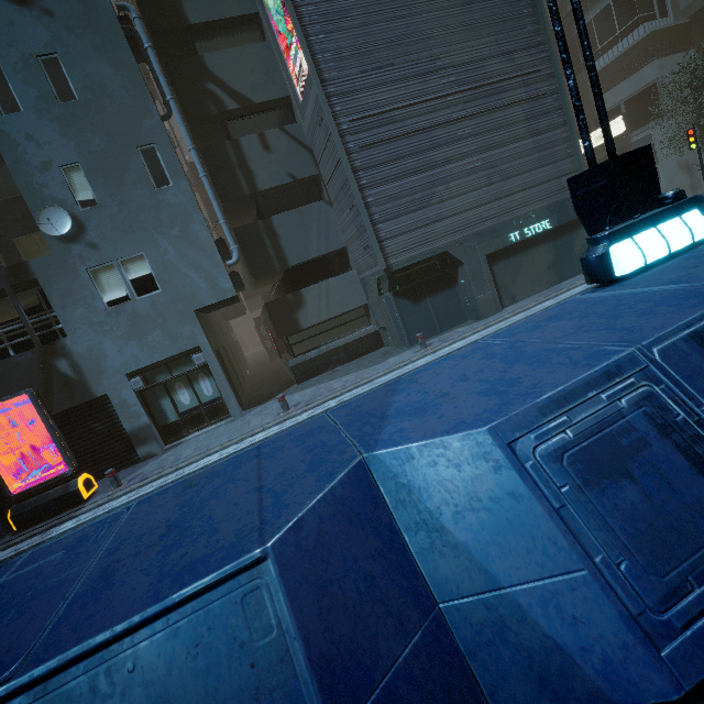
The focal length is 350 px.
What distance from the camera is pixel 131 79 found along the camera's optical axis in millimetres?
10883

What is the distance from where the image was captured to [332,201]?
45.8 feet

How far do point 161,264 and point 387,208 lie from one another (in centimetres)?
764

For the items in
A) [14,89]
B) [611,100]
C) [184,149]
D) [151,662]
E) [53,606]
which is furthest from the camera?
[184,149]

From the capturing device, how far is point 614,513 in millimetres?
1296

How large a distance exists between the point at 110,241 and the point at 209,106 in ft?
20.6

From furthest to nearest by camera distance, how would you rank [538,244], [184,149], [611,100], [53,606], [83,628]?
1. [184,149]
2. [611,100]
3. [538,244]
4. [53,606]
5. [83,628]

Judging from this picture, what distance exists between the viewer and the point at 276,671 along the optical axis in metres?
1.08

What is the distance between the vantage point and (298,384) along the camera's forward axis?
46.8 feet

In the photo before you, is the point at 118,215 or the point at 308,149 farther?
the point at 308,149

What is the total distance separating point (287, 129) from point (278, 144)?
2.33 feet

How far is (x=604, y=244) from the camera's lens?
2.88 m

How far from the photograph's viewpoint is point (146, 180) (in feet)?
36.6

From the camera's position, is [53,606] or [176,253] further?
[176,253]

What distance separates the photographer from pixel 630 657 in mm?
1105

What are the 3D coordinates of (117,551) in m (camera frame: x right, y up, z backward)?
(-1.09, -0.93, -1.63)

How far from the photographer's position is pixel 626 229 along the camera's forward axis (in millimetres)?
2891

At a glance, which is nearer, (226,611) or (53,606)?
(226,611)

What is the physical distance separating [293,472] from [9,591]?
1429 mm

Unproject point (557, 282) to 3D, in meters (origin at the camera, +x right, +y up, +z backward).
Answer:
(8.20, 2.79, -14.07)

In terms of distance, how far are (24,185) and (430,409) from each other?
556 inches

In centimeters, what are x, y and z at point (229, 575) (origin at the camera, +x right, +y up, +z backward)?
(-42, -77, -120)

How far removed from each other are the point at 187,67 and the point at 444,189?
10.2 meters
